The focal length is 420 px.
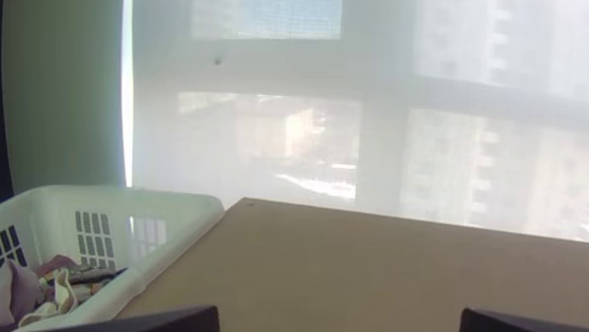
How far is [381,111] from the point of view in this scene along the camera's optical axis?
74.5 centimetres

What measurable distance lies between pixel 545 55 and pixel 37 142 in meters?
1.240

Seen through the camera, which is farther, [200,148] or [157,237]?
[200,148]

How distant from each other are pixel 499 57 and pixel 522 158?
0.623 ft

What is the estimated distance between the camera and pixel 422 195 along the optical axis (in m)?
0.760

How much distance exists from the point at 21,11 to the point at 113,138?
1.710ft

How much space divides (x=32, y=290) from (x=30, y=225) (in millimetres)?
262

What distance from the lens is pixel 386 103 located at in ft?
2.427

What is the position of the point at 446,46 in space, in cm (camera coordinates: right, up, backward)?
(26.1, 21.6, -68.5)

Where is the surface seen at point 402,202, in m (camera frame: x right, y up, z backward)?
(0.204, -0.068, -0.774)

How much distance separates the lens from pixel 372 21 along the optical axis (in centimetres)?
71.1

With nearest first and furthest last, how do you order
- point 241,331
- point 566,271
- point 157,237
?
point 241,331, point 566,271, point 157,237

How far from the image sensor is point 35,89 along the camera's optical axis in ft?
3.230

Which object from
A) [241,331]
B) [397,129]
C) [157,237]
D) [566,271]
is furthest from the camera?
[397,129]

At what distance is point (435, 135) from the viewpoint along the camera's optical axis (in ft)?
2.390

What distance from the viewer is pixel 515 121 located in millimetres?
677

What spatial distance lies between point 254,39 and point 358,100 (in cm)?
23.1

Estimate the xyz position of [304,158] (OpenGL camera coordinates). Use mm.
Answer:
(18, 14, -807)

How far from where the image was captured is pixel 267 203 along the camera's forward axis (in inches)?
23.39

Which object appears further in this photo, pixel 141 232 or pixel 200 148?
pixel 200 148

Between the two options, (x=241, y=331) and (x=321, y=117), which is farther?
(x=321, y=117)

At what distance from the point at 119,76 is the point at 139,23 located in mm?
127

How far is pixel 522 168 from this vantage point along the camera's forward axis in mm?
690
